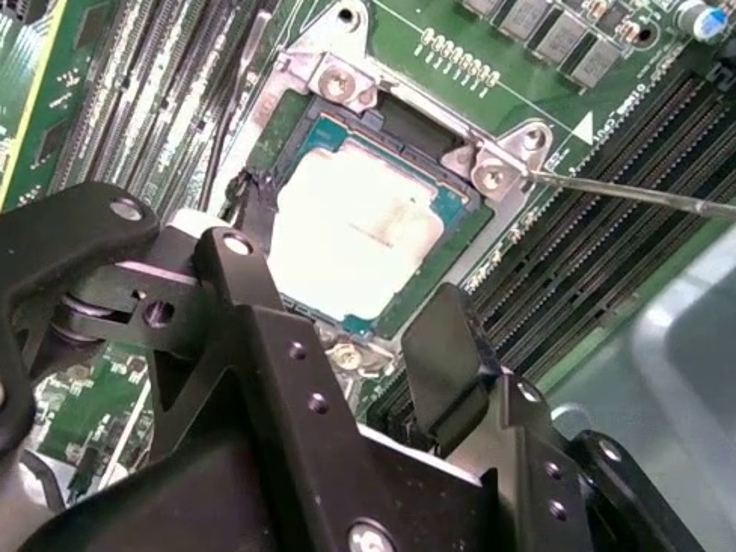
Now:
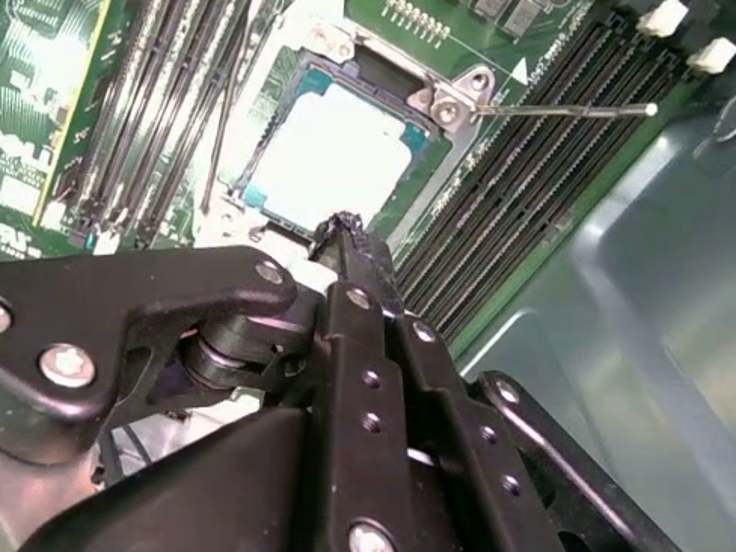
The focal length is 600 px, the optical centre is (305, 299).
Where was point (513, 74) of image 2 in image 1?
[576, 132]
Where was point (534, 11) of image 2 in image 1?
[612, 56]
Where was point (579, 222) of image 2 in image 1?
[642, 306]
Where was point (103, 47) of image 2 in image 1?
[50, 91]
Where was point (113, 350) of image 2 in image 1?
on the gripper
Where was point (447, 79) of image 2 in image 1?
[492, 135]
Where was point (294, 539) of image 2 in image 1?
on the gripper
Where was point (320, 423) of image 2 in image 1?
on the gripper
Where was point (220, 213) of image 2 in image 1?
hidden
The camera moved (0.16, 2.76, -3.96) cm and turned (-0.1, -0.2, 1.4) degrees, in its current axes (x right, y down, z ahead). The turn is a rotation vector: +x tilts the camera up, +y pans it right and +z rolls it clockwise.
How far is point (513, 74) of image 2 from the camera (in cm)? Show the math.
Match in image 1: (576, 132)
Lens distortion: small
With the camera's turn undone = (576, 132) rotated by (0.1, 0.2, -1.4) degrees = (574, 124)
Parallax in x = 574 - 513 = 61 px
Pixels from centre = 574 - 305 = 269 px
Depth = (focal length × move right - pixels from centre × move ahead) / parallax = (600 × 0.16 - 269 × (-3.96)) / 61 = (96 - (-1065.24)) / 61 = 1161.24 / 61 = 19.0 cm
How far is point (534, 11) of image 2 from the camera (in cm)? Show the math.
Match in image 1: (612, 56)
Lens distortion: small
With the camera's turn undone = (612, 56) rotated by (0.1, 0.2, -1.4) degrees = (609, 47)
Parallax in x = 609 - 534 = 75 px
Pixels from centre = 609 - 305 = 304 px
Depth = (focal length × move right - pixels from centre × move ahead) / parallax = (600 × 0.16 - 304 × (-3.96)) / 75 = (96 - (-1203.84)) / 75 = 1299.84 / 75 = 17.3 cm
